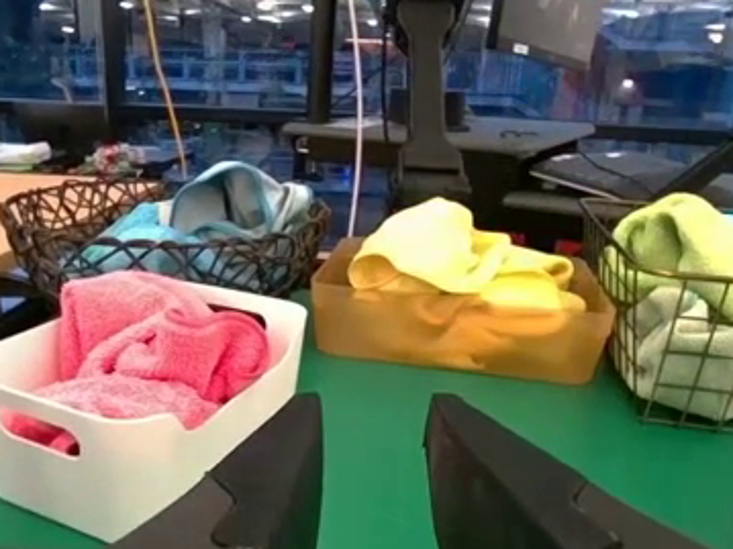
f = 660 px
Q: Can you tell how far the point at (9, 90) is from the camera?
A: 324.2 centimeters.
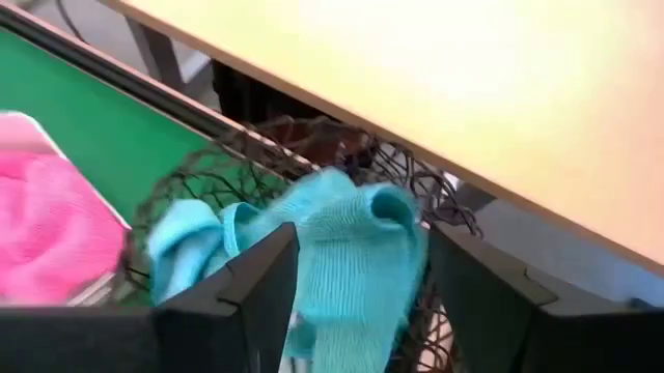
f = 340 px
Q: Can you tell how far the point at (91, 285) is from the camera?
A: 26.8 centimeters.
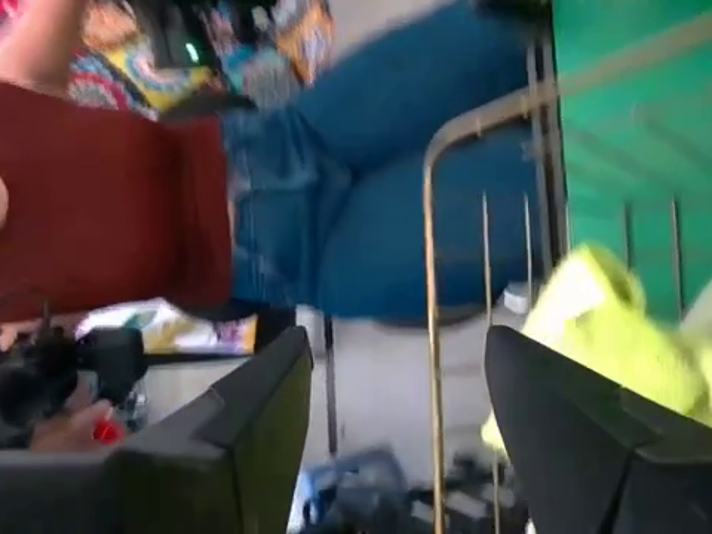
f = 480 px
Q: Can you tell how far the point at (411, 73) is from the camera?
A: 54.8 centimeters.
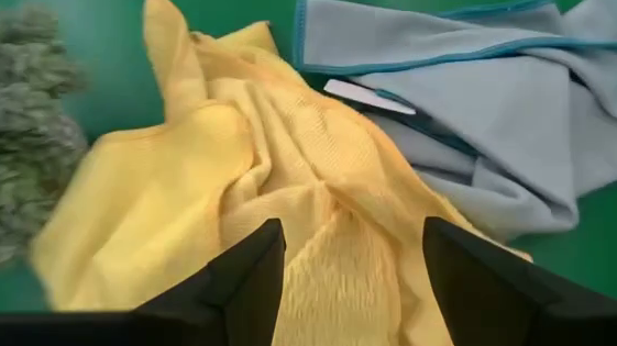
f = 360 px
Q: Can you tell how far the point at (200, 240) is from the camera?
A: 14.0 centimeters.
